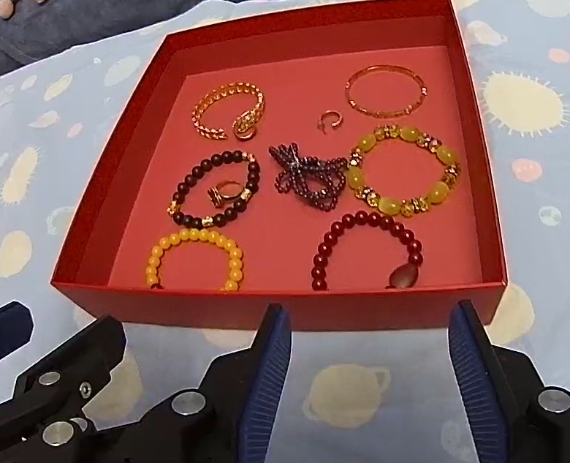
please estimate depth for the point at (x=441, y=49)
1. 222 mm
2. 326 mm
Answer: 2.
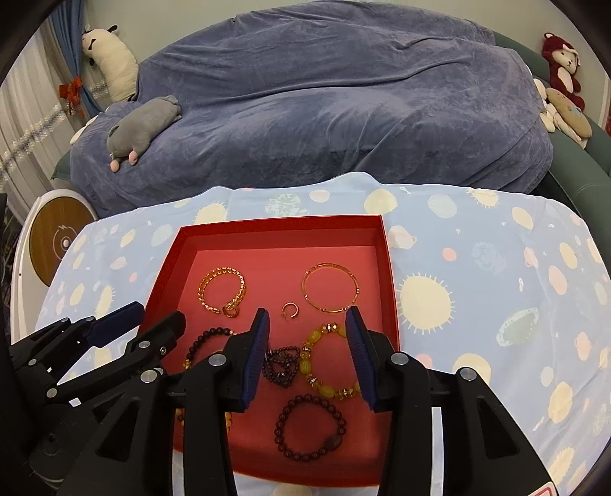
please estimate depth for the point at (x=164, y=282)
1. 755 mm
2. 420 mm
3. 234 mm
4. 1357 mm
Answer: 3.
